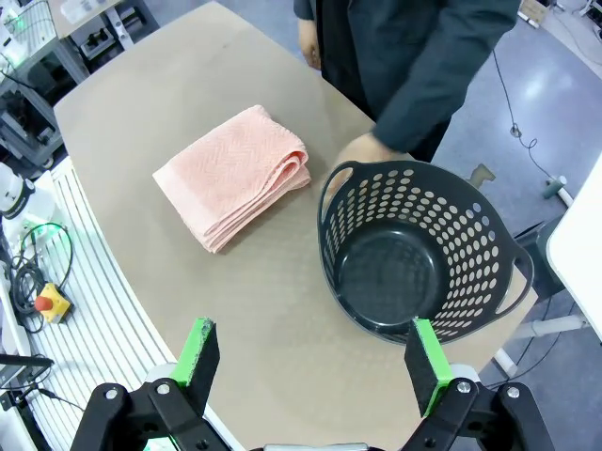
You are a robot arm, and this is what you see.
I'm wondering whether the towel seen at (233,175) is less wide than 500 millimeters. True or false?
true
